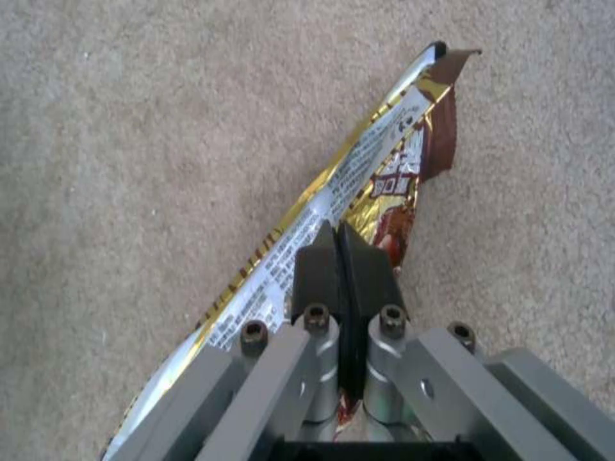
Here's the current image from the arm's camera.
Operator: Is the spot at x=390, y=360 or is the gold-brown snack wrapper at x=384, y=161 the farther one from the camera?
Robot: The gold-brown snack wrapper at x=384, y=161
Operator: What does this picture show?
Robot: A robot gripper with black fingertips is over a gold, brown and white snack wrapper lying on a beige carpet.
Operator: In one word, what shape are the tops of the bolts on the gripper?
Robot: Round
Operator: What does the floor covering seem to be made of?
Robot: Short carpet fibers
